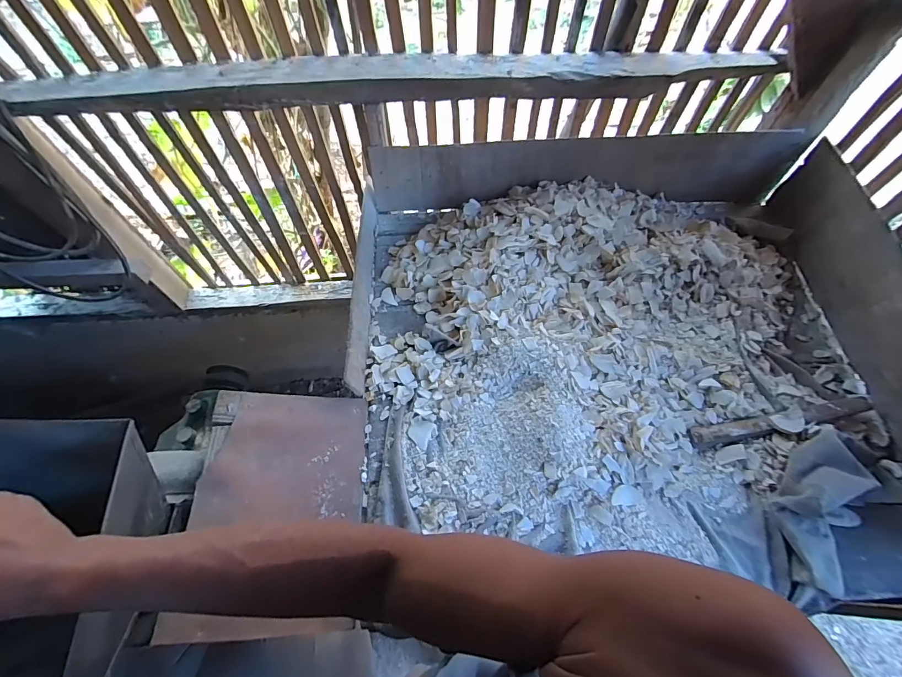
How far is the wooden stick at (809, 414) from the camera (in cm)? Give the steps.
Endpoints: (691, 440), (871, 405)
Actual span ≈ 28.9 cm
Apparent span = √((871 − 691)² + (440 − 405)²) = 183 px
Focal length ≈ 400 px
Depth = focal length × actual span / apparent span = 400 × 28.9 / 183 = 63.2 cm
